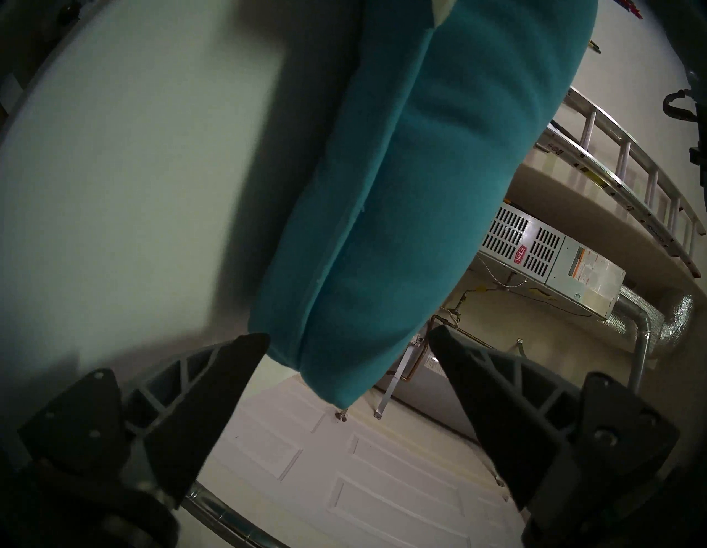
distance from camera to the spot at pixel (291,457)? approx. 3.1 ft
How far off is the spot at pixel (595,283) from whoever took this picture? approx. 4.6 ft
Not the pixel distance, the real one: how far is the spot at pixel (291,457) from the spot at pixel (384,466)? approx. 1.6 ft
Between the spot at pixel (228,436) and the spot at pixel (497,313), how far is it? approx. 6.9 ft
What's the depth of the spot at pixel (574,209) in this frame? approx. 5.3 ft
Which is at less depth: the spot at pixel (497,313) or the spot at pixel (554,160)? the spot at pixel (554,160)
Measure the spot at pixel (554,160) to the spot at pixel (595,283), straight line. approx. 2.6 ft
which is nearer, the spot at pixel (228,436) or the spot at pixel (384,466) the spot at pixel (228,436)
